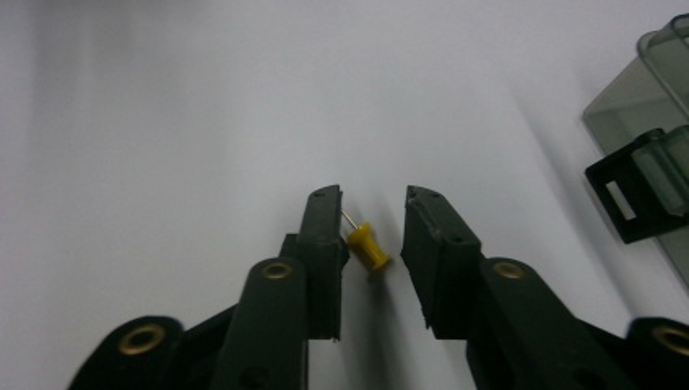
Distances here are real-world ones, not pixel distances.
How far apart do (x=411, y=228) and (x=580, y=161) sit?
0.081 meters

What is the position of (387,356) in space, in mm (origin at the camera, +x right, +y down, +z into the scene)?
(13, 46, 101)

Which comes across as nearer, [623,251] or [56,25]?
[623,251]

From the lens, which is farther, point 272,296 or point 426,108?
point 426,108

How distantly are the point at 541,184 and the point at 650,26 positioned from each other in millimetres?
99

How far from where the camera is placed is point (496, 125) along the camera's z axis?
0.132 metres

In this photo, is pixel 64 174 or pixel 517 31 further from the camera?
pixel 517 31

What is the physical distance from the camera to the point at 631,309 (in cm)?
10.6

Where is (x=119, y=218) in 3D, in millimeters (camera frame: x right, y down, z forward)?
(-75, 8, 118)

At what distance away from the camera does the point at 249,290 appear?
0.064 meters

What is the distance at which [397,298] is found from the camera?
0.108 metres

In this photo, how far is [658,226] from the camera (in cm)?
9.9

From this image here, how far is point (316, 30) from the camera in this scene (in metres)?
0.151

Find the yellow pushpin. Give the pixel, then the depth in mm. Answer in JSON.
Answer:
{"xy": [368, 249], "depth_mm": 105}

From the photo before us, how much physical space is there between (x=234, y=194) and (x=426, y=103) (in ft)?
0.260

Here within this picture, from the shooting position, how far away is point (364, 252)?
0.351 ft

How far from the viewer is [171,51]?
0.146 m

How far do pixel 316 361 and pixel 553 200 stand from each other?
9.4cm
